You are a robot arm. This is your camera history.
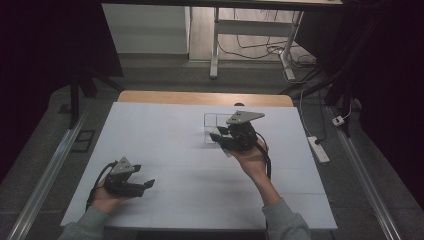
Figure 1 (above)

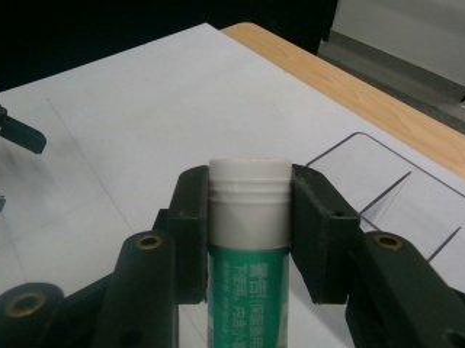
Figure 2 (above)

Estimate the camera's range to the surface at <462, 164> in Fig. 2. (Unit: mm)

375 millimeters.

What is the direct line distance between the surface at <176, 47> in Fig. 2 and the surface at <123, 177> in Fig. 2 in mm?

273 millimeters.

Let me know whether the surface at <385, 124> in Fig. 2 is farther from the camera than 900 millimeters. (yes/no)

No.

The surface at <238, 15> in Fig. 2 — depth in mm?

1292 millimeters.

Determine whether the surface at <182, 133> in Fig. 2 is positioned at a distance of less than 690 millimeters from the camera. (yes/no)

Yes.

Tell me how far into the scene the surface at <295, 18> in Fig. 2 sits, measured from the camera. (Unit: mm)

1395 millimeters.

